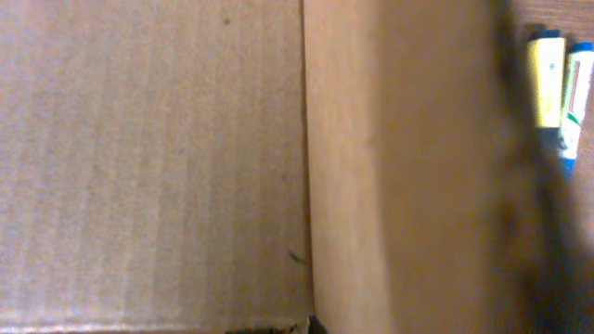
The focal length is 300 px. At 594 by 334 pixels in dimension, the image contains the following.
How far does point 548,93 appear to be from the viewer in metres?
0.263

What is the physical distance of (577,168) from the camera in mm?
296

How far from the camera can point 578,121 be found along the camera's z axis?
0.893 feet

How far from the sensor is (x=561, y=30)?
0.891ft

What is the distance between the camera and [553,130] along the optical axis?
0.885 ft
